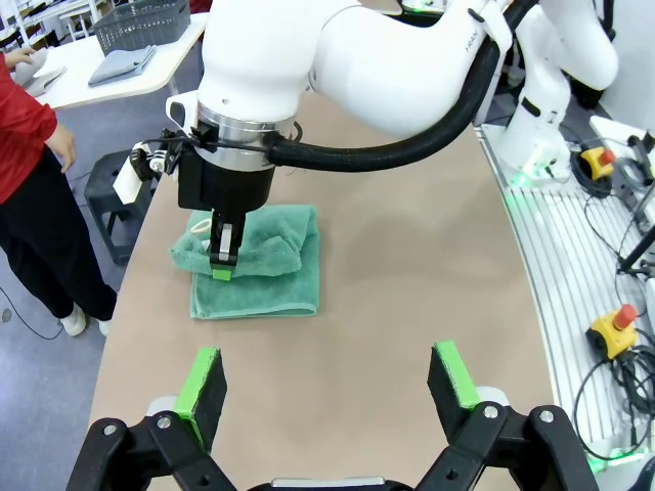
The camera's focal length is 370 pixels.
Input: is point column 393, row 438 nearer to camera compared to point column 354, row 217
Output: yes
Input: Depth of point column 139, row 383 from the viewer? Use a full sentence.
Output: Seen from the camera, point column 139, row 383 lies at a depth of 16.1 inches.
Input: Which would the camera see as farther away: point column 456, row 80 or point column 114, row 414? Use a full sentence.
Output: Of point column 456, row 80 and point column 114, row 414, the more remote from the camera is point column 114, row 414.
Input: Can you see whether point column 364, row 60 or point column 286, row 447 is farther from the camera? Use a full sentence.
Output: Between point column 286, row 447 and point column 364, row 60, the one that lies farther from the camera is point column 286, row 447.
